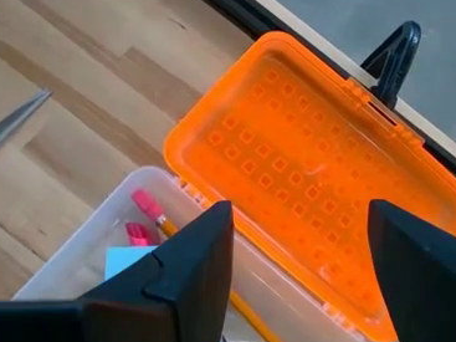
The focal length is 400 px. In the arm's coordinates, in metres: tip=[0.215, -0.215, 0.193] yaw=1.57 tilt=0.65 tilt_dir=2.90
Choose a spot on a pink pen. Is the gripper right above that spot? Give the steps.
Pink pen: at (139, 234)
Spot straight below the gripper: (237, 243)
Offset right in the picture ~ -0.070 m
Offset up in the picture ~ 0.005 m
Picture right, in the arm's axes = (cos(yaw), sin(yaw)) = (cos(1.57), sin(1.57)) = (0.001, 1.000)
Picture up, in the arm's axes = (-sin(yaw), cos(yaw)) = (-1.000, 0.001)
Move = offset right * picture right + offset up * picture up = -0.070 * (0.001, 1.000) + 0.005 * (-1.000, 0.001) = (-0.005, -0.070) m
Goal = tip + move = (0.215, -0.215) + (-0.005, -0.070) = (0.210, -0.285) m
Length of the move = sqrt((-0.005)**2 + (-0.070)**2) = 0.070 m
Lined up (within 0.02 m)? 0.070 >= 0.02, so no
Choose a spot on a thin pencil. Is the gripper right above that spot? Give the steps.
Thin pencil: at (261, 327)
Spot straight below the gripper: (237, 243)
Offset right in the picture ~ 0.019 m
Offset up in the picture ~ -0.060 m
Picture right, in the arm's axes = (cos(yaw), sin(yaw)) = (cos(1.57), sin(1.57)) = (0.001, 1.000)
Picture up, in the arm's axes = (-sin(yaw), cos(yaw)) = (-1.000, 0.001)
Move = offset right * picture right + offset up * picture up = 0.019 * (0.001, 1.000) + (-0.060) * (-1.000, 0.001) = (0.060, 0.019) m
Goal = tip + move = (0.215, -0.215) + (0.060, 0.019) = (0.275, -0.196) m
Length of the move = sqrt(0.060**2 + 0.019**2) = 0.063 m
Lined up (within 0.02 m)? 0.063 >= 0.02, so no
